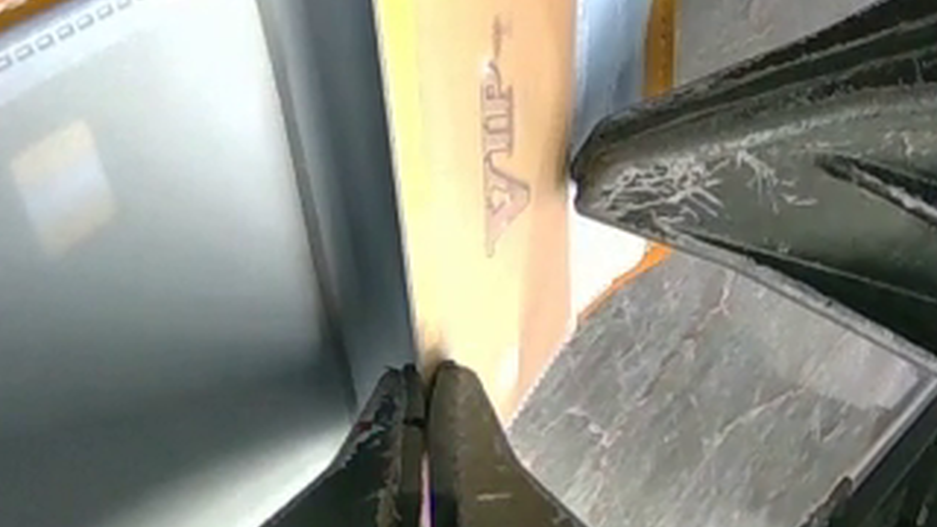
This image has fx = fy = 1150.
<question>What's the distance between the gripper's fingertips and the gold card marked VIP at pixel x=499, y=89 in centimetres? Just the number.</question>
<answer>4.1</answer>
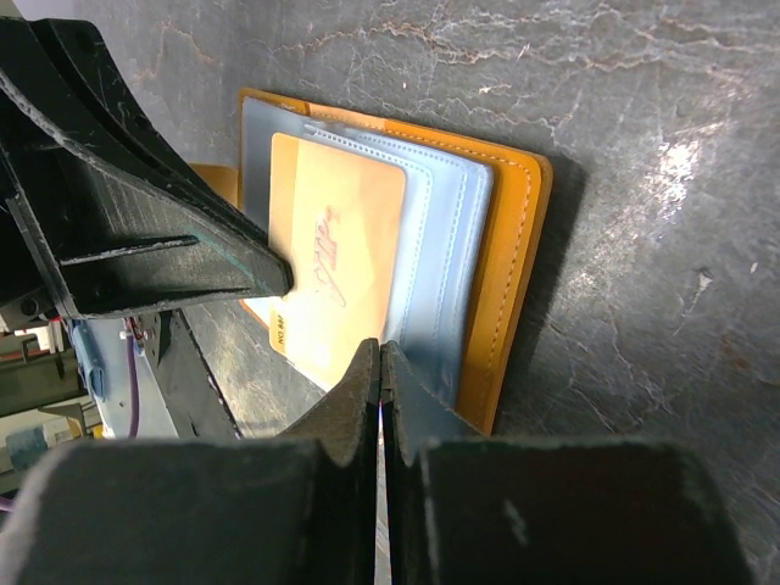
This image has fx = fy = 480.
<question>What's the distance between the gripper's fingertips and the tan credit card at pixel x=335, y=244 in centimetres? Just the number.</question>
<answer>3.7</answer>
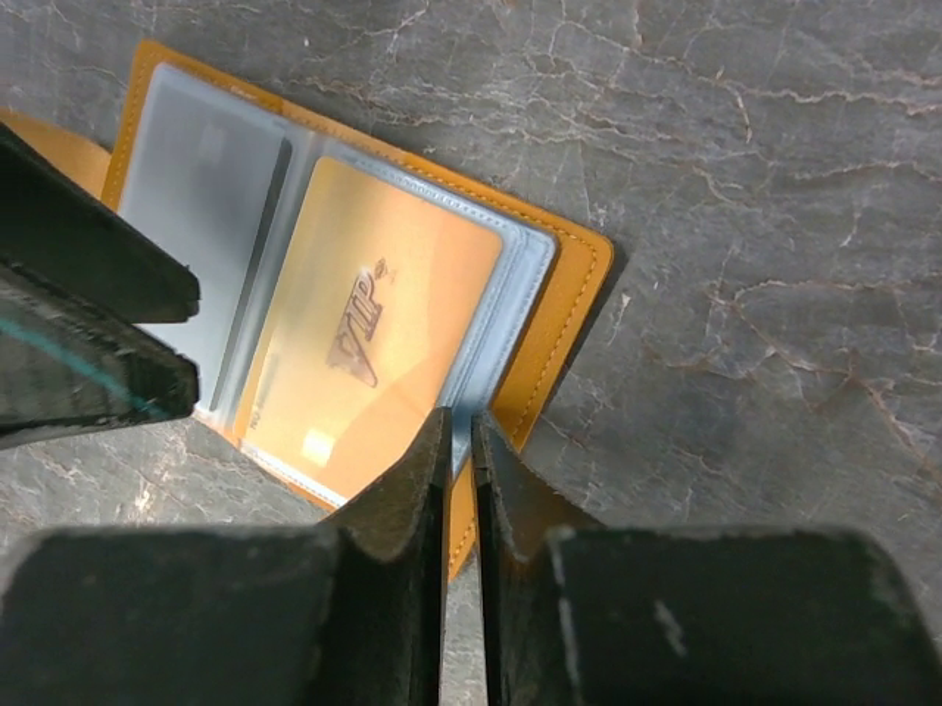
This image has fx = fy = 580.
<question>What's the distance between the gripper's fingertips and the greyish card at pixel x=199, y=162 in centimetres? Just the number.</question>
<answer>11.2</answer>
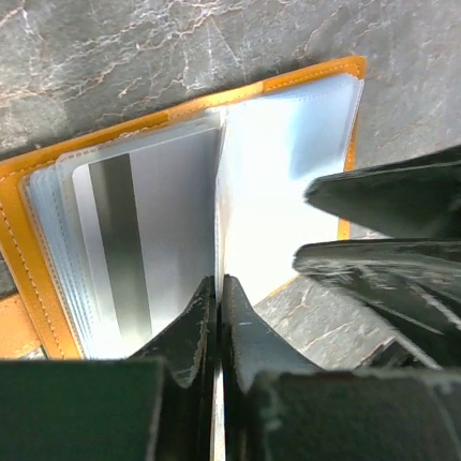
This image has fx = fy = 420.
<question>What's the distance between the gripper's fingertips and the greyish-white credit card at pixel x=145, y=243 in centimetres? Just the number.</question>
<answer>3.0</answer>
